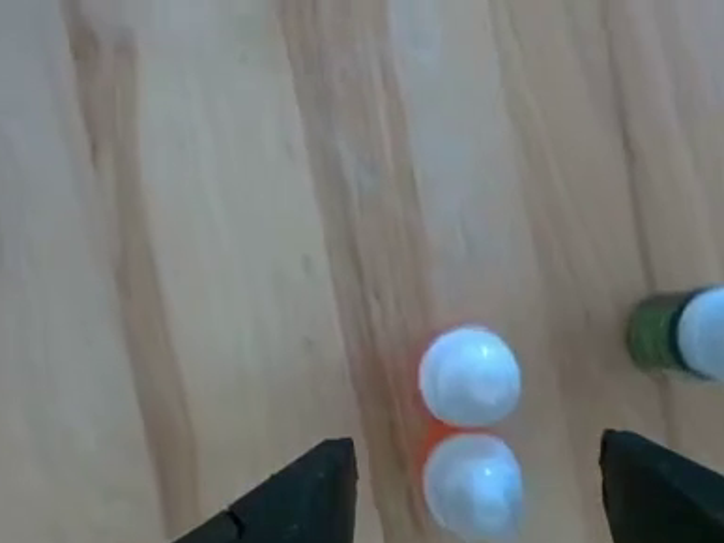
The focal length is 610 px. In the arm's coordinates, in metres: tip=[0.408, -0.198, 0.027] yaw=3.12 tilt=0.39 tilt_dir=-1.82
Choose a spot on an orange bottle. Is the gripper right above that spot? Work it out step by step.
Orange bottle: pixel (468, 381)
Spot straight below the gripper: (474, 450)
Error right in the picture ~ -0.003 m
Error up in the picture ~ 0.013 m
Picture right, in the arm's axes = (cos(yaw), sin(yaw)) = (cos(3.12), sin(3.12)) = (-1.000, 0.022)
Picture up, in the arm's axes = (-sin(yaw), cos(yaw)) = (-0.022, -1.000)
Move = error right * picture right + error up * picture up = -0.003 * (-1.000, 0.022) + 0.013 * (-0.022, -1.000) = (0.003, -0.013) m
New position = tip + move = (0.408, -0.198) + (0.003, -0.013) = (0.411, -0.211) m
Distance to move = sqrt(0.003**2 + (-0.013)**2) = 0.013 m
Lined up (within 0.02 m)? 0.013 < 0.02, so yes
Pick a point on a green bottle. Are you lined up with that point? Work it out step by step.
Green bottle: pixel (695, 336)
Spot straight below the gripper: (474, 450)
Error right in the picture ~ 0.039 m
Error up in the picture ~ 0.021 m
Picture right, in the arm's axes = (cos(yaw), sin(yaw)) = (cos(3.12), sin(3.12)) = (-1.000, 0.022)
Picture up, in the arm's axes = (-sin(yaw), cos(yaw)) = (-0.022, -1.000)
Move = error right * picture right + error up * picture up = 0.039 * (-1.000, 0.022) + 0.021 * (-0.022, -1.000) = (-0.039, -0.020) m
New position = tip + move = (0.408, -0.198) + (-0.039, -0.020) = (0.369, -0.218) m
Distance to move = sqrt((-0.039)**2 + (-0.020)**2) = 0.044 m
Lined up (within 0.02 m)? 0.044 >= 0.02, so no
